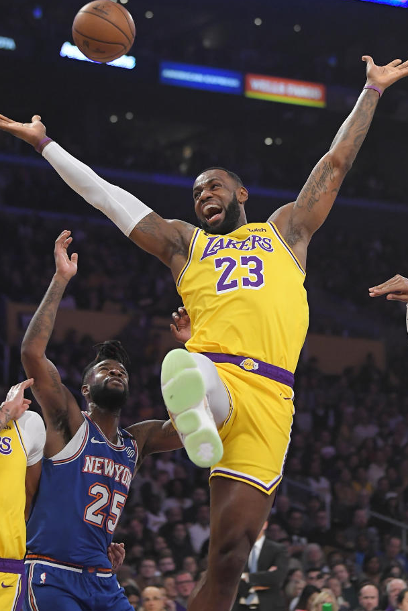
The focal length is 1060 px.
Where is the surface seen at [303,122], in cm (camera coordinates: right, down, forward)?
(271, -497, 2914)

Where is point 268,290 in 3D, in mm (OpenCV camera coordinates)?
(292, -69, 4796)

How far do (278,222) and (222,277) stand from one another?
0.50 m

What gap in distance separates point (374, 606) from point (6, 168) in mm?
15934

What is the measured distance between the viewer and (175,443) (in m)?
6.04

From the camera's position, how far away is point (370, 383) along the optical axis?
23.0 metres

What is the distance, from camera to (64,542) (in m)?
5.36

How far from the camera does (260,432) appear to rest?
460 centimetres

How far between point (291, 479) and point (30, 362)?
573 inches

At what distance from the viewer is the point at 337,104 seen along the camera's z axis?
2914cm

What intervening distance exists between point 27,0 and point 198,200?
22499 millimetres

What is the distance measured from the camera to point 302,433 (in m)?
20.5

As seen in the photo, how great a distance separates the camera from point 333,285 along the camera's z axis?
26.6m

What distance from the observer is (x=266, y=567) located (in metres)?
10.8

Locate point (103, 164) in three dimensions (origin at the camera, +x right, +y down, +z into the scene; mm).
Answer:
(-2449, -3434, 26171)

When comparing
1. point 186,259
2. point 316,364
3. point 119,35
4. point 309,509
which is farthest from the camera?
point 316,364

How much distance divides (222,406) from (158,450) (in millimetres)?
1641

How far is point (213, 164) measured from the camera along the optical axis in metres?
27.8

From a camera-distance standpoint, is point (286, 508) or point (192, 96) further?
point (192, 96)

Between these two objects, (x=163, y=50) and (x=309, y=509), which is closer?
(x=309, y=509)

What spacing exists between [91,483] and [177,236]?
1.42m

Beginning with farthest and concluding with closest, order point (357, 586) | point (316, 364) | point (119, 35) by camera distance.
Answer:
point (316, 364)
point (357, 586)
point (119, 35)

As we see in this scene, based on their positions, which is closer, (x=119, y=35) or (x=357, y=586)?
(x=119, y=35)
